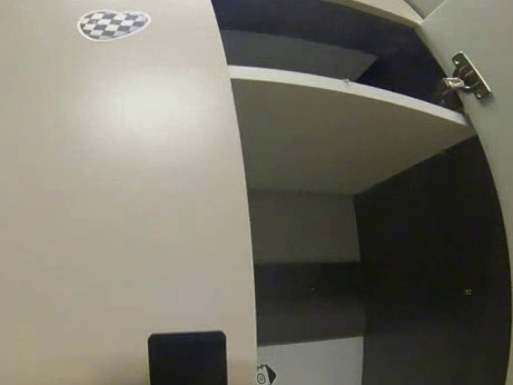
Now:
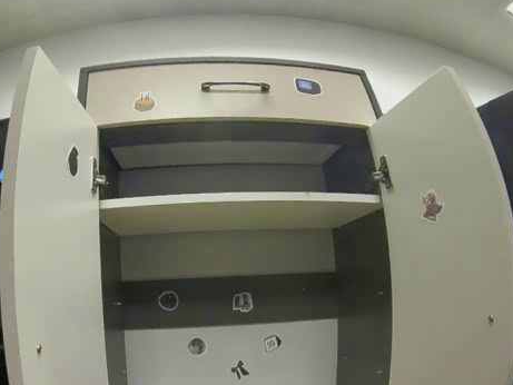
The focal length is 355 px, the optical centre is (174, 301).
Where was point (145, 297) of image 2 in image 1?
hidden
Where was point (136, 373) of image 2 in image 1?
out of view
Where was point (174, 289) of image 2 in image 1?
hidden
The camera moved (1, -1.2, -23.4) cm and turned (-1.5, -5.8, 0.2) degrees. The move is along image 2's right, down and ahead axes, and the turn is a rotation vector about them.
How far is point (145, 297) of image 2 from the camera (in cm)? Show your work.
In image 1: hidden, so can't triangulate
Estimated depth ≈ 70.3 cm
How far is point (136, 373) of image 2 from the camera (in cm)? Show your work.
In image 1: out of view, so can't triangulate
Estimated depth ≈ 71.0 cm
